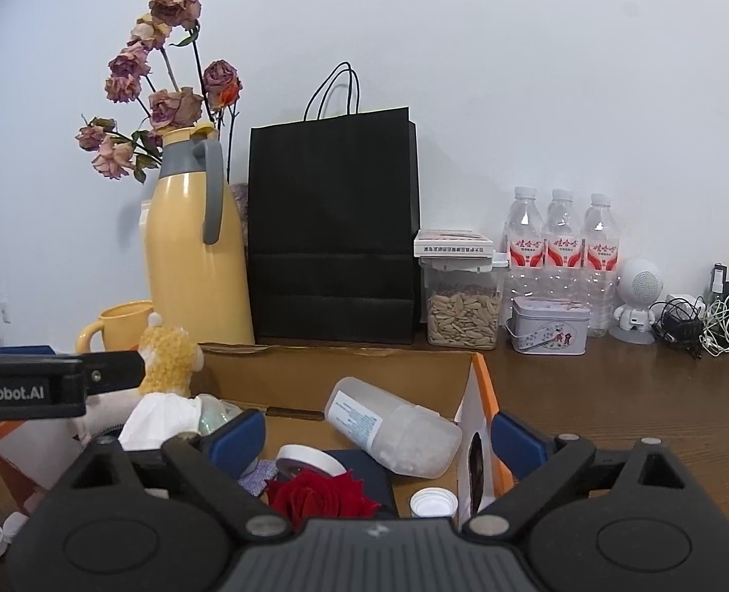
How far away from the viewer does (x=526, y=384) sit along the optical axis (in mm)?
385

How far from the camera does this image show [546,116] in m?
0.51

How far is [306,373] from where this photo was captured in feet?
1.08

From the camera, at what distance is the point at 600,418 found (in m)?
0.30

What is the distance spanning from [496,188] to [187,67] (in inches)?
26.32

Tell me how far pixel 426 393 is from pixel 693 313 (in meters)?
0.49

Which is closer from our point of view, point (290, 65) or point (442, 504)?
point (442, 504)

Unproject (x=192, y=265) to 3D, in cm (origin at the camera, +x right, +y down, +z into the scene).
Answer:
(-21.0, -3.9, 43.1)

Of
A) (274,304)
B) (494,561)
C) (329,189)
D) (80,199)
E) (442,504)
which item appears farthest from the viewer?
(80,199)

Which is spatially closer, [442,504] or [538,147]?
[442,504]

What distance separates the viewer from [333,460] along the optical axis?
178 millimetres

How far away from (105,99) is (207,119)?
0.53 meters

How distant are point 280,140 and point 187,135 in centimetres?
15.0

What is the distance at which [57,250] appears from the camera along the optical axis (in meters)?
0.85

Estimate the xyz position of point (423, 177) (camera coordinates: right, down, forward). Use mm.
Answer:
(92, -192, 586)

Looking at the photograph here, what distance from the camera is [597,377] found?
0.38 m

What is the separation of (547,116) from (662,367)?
42.0cm

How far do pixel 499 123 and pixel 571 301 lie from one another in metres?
0.30

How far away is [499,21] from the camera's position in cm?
48.9

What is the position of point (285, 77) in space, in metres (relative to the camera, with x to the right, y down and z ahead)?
(-0.146, -0.398, 0.598)

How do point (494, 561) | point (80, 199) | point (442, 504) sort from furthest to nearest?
point (80, 199), point (442, 504), point (494, 561)

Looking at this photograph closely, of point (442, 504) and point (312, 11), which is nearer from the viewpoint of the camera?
point (442, 504)

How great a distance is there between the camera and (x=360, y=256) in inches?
20.52
